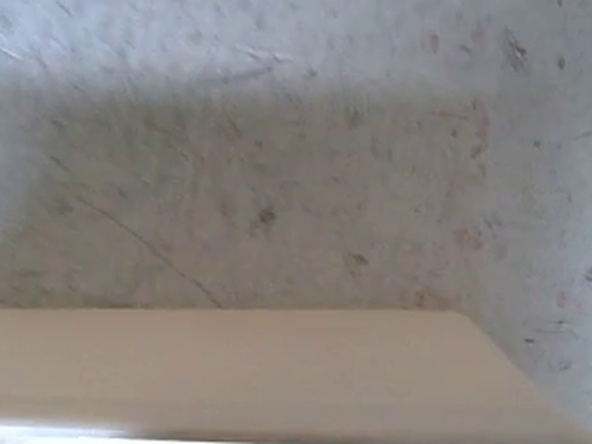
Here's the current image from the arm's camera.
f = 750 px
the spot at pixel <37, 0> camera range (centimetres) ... 16
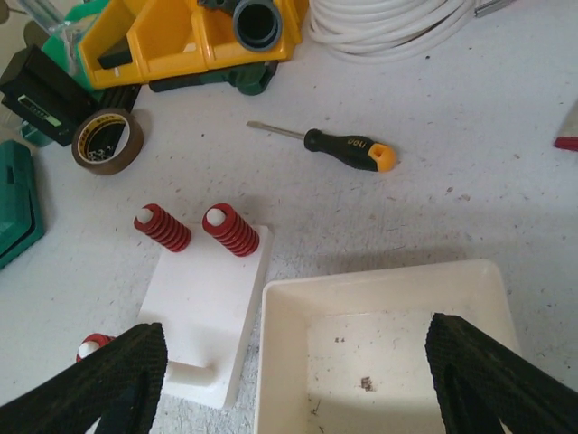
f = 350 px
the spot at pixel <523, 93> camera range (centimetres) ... 32
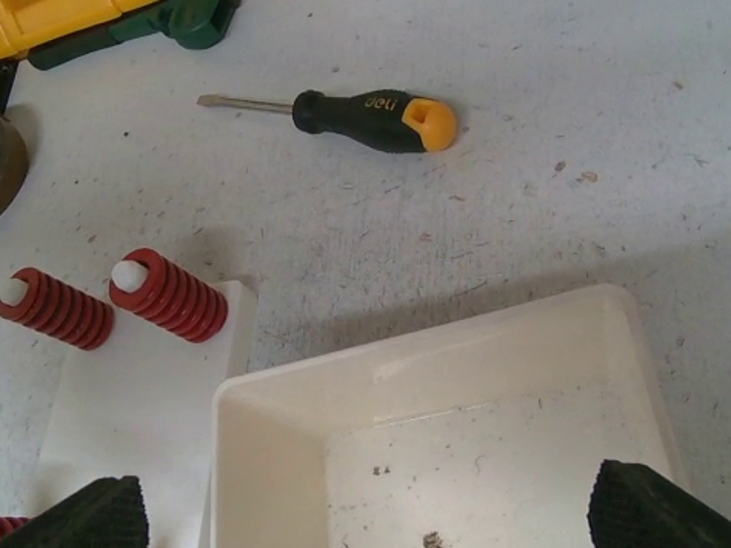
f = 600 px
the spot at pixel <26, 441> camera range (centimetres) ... 35
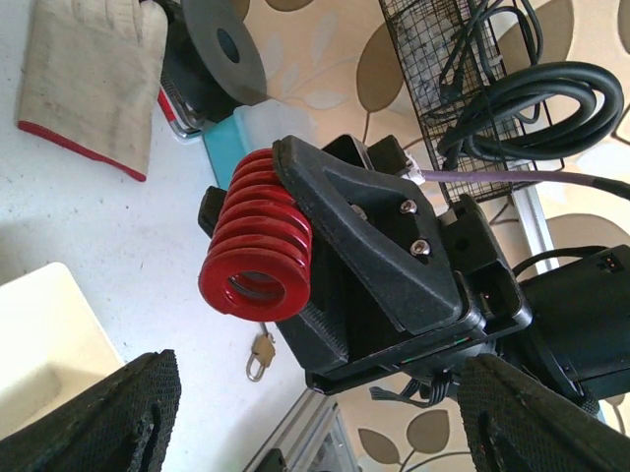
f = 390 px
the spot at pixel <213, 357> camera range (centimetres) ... 48
